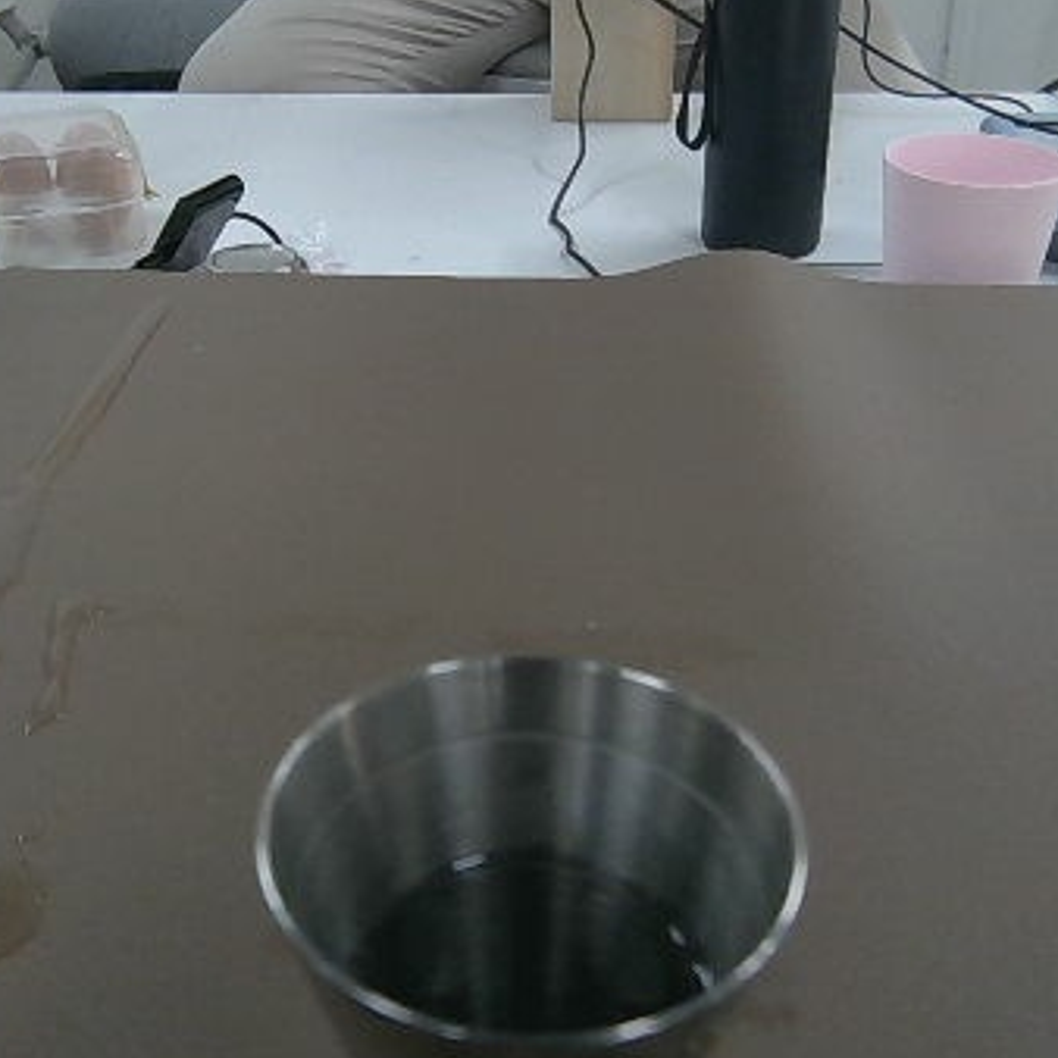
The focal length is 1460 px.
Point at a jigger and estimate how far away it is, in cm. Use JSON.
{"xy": [530, 865], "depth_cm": 14.8}
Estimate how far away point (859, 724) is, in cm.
31.6
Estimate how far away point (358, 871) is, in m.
0.143
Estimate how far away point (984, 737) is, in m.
0.312
